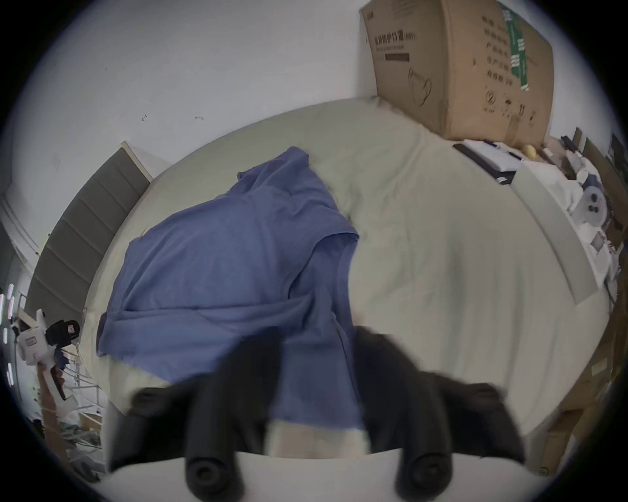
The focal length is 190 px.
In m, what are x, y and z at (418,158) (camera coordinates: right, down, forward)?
(0.213, -0.190, 0.309)

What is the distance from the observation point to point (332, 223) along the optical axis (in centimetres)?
25.1

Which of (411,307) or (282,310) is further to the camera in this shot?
(282,310)

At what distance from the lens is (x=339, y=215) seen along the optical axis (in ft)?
0.843

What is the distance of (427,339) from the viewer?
15.3 centimetres

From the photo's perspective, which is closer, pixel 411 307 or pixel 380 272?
pixel 411 307

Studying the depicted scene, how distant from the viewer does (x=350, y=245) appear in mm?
235

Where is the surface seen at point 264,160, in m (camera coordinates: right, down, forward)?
(-0.128, -0.237, 0.437)

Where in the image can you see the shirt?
(220, 254)

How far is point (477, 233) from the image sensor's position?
0.644 ft

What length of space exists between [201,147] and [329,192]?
97.8cm

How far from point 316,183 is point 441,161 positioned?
263 mm

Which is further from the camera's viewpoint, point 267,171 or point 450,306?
point 267,171

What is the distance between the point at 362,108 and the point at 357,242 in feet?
2.089

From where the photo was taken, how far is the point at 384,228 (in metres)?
0.236

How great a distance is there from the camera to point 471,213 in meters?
0.215

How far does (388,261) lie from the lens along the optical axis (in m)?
0.210

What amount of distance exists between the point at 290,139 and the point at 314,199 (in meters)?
0.332
